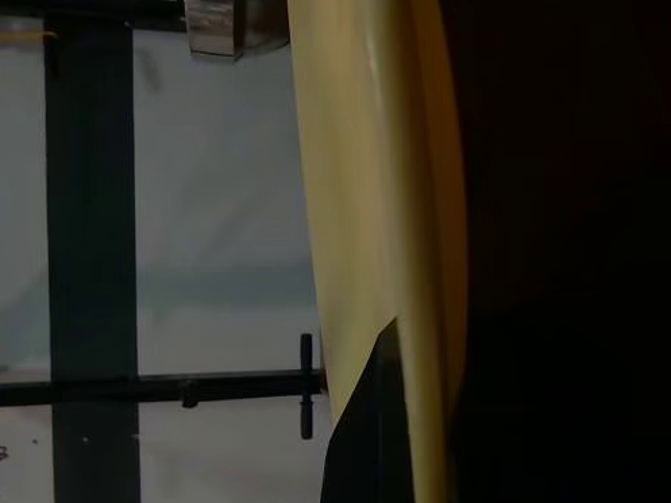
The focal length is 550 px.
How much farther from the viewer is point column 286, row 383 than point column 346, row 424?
about 93.7 centimeters
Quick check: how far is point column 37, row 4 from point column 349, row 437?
about 111.7 centimeters
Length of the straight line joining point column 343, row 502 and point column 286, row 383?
about 97.3 centimeters
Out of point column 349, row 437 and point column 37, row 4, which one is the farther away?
point column 37, row 4
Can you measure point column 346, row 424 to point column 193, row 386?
about 97.1 centimeters
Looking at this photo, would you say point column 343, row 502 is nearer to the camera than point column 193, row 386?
yes
